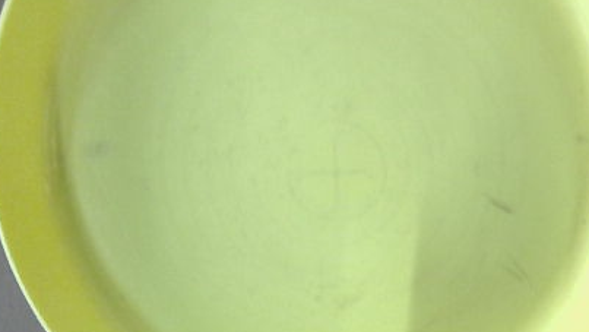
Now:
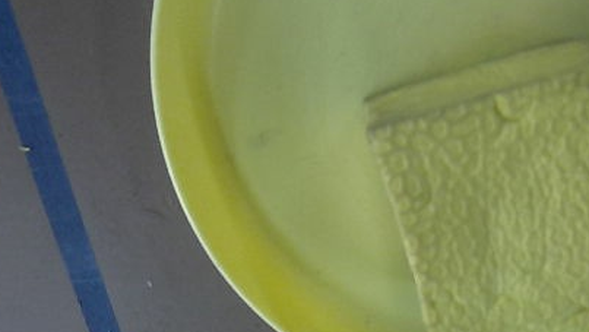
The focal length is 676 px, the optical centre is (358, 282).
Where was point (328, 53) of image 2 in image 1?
[186, 92]
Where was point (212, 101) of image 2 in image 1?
[58, 100]
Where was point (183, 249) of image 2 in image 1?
out of view
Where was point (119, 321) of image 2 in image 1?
out of view
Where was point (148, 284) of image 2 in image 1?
out of view
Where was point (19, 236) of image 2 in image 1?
out of view
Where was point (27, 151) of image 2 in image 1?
out of view
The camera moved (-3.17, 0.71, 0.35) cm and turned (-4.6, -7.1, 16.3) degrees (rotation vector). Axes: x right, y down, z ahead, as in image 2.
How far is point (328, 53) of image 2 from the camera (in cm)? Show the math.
Same point in image 1: (186, 92)
Lens distortion: small
With the camera's turn undone = (186, 92) rotated by (4.6, 7.1, -16.3) degrees = (216, 83)
Parallax in x = 216 - 328 = -112 px
Pixels from centre = 216 - 358 = -142 px
Depth = (focal length * move right - pixels from centre * move ahead) / parallax = (676 * (-3.17) - (-142) * 0.35) / (-112) = (-2142.92 - (-49.7)) / (-112) = -2093.22 / (-112) = 18.7 cm
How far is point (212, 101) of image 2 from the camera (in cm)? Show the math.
Same point in image 1: (58, 100)
Lens distortion: small
With the camera's turn undone = (58, 100) rotated by (4.6, 7.1, -16.3) degrees = (103, 130)
Parallax in x = 103 - 212 = -109 px
Pixels from centre = 103 - 358 = -255 px
Depth = (focal length * move right - pixels from centre * move ahead) / parallax = (676 * (-3.17) - (-255) * 0.35) / (-109) = (-2142.92 - (-89.25)) / (-109) = -2053.67 / (-109) = 18.8 cm
